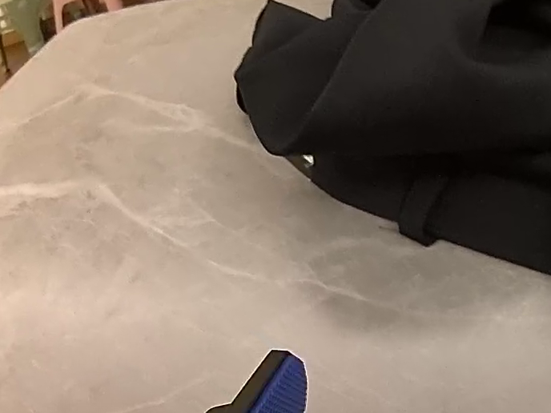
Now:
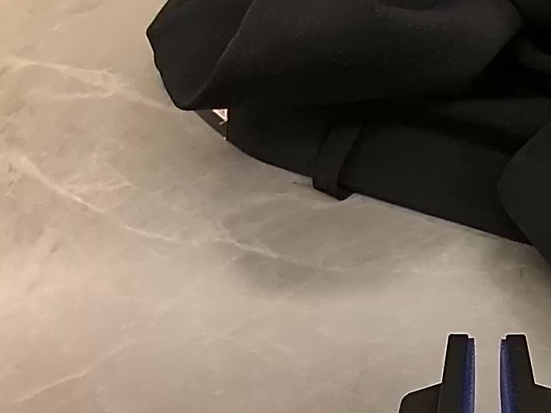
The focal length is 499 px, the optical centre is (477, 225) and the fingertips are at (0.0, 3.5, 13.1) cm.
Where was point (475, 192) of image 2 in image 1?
out of view
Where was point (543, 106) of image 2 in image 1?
out of view
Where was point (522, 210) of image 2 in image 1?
out of view
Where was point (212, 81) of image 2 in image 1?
[305, 129]
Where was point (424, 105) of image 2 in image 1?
[509, 156]
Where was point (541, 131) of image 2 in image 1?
out of view
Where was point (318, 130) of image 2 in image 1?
[404, 177]
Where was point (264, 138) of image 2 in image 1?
[350, 183]
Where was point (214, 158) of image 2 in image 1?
[299, 199]
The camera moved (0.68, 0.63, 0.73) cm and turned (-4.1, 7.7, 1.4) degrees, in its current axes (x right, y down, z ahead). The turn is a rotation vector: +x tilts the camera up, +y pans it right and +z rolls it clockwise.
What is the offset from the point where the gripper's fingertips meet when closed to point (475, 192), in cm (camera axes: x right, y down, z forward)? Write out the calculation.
Same point in image 1: out of view, so can't triangulate
Depth ≈ 23.2 cm
Right of the camera = (x − centre x) × depth ÷ focal length = (475 − 477) × 23.2 ÷ 499 = -0.1 cm
Down from the camera = (y − centre y) × depth ÷ focal length = (192 − 225) × 23.2 ÷ 499 = -1.5 cm
From the fingertips = (right, down, depth) − fingertips = (-0.1, -1.5, 23.2) − (0.0, 3.5, 13.1) = (-0.1, -5.0, 10.1) cm
Between the fingers? no
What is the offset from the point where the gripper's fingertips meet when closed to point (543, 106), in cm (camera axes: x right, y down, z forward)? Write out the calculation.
Same point in image 1: out of view, so can't triangulate
Depth ≈ 22.7 cm
Right of the camera = (x − centre x) × depth ÷ focal length = (543 − 477) × 22.7 ÷ 499 = 3.0 cm
Down from the camera = (y − centre y) × depth ÷ focal length = (106 − 225) × 22.7 ÷ 499 = -5.4 cm
From the fingertips = (right, down, depth) − fingertips = (3.0, -5.4, 22.7) − (0.0, 3.5, 13.1) = (3.0, -8.9, 9.6) cm
Between the fingers? no
